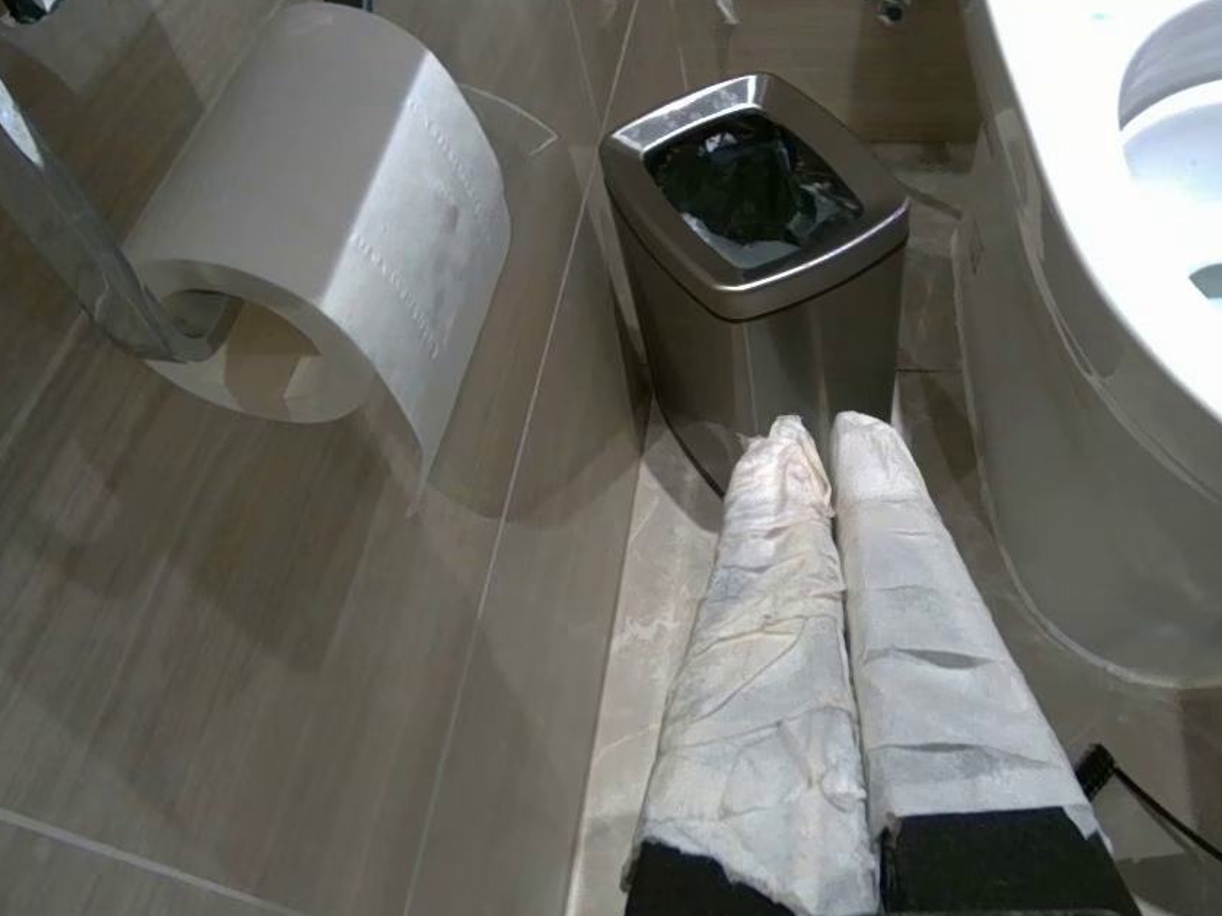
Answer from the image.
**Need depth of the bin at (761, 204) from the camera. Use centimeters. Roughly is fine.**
That's 76 centimeters.

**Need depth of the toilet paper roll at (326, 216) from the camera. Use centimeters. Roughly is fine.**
That's 24 centimeters.

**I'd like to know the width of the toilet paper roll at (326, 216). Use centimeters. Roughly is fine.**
10 centimeters, roughly.

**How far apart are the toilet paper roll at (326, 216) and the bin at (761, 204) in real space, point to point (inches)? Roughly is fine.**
Just about 22 inches.

